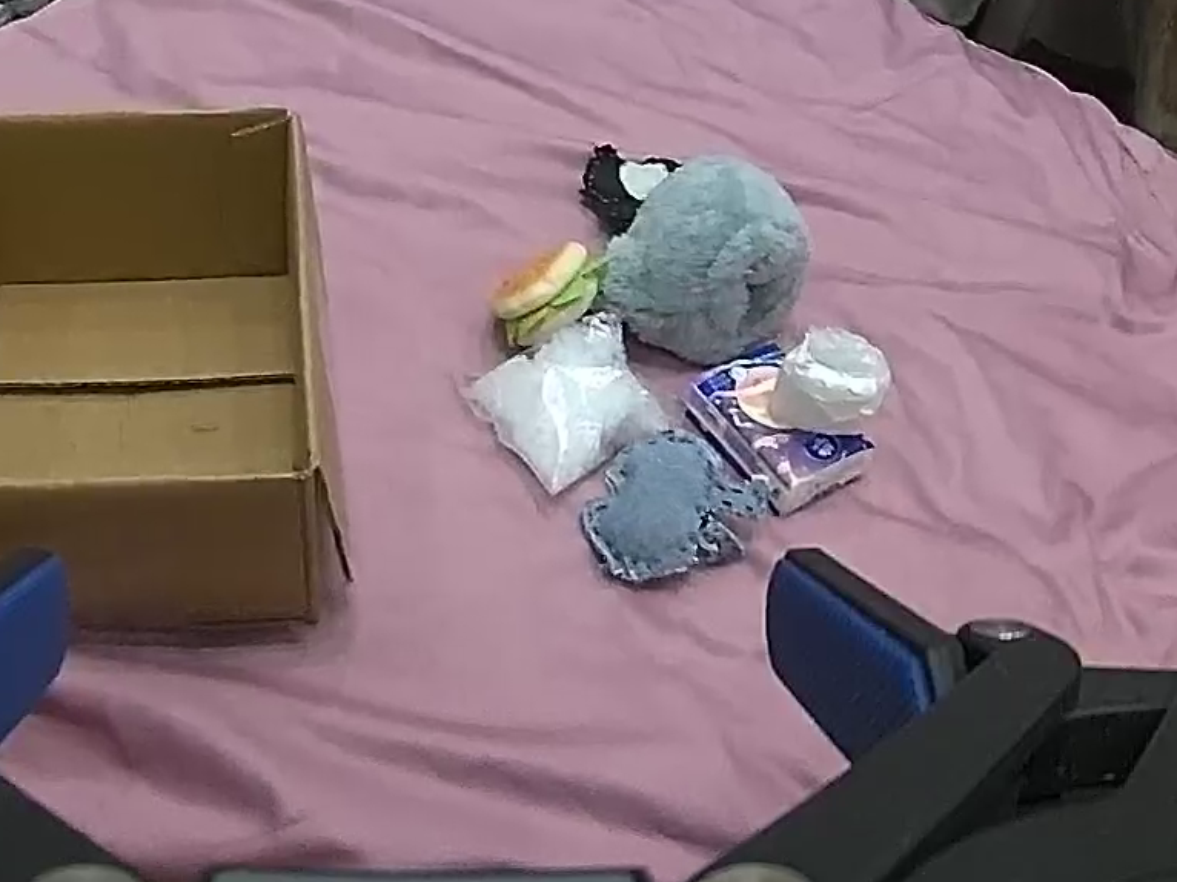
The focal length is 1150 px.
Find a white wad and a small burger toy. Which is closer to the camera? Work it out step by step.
White wad: at (830, 375), depth: about 42.4 cm
Small burger toy: at (550, 291), depth: about 48.0 cm
Compare the depths: 42.4 < 48.0
Answer: white wad
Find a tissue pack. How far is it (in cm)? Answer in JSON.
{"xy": [781, 441], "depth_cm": 45.0}
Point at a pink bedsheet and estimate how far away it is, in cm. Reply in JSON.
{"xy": [589, 34], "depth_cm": 70.2}
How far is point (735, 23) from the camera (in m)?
0.731
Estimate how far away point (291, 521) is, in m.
0.356
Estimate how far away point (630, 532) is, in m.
0.424
